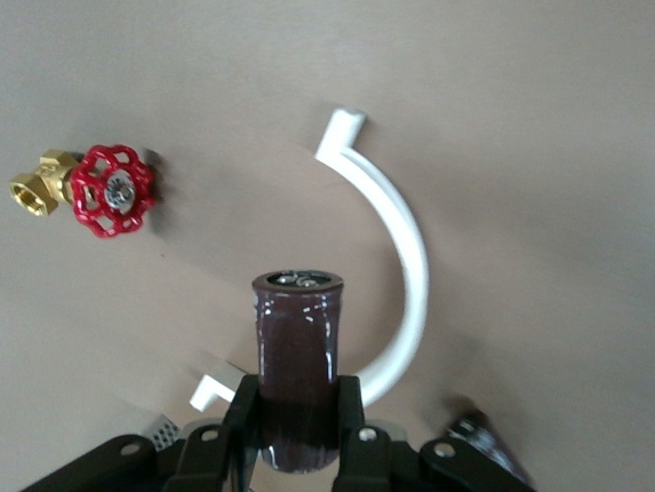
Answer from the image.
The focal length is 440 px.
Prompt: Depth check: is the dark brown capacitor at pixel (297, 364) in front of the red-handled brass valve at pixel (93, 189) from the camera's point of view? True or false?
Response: True.

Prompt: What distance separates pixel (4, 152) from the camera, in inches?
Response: 11.3 inches.

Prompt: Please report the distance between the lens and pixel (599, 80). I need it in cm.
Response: 19.2 centimeters.

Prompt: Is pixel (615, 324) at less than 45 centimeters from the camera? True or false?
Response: True.

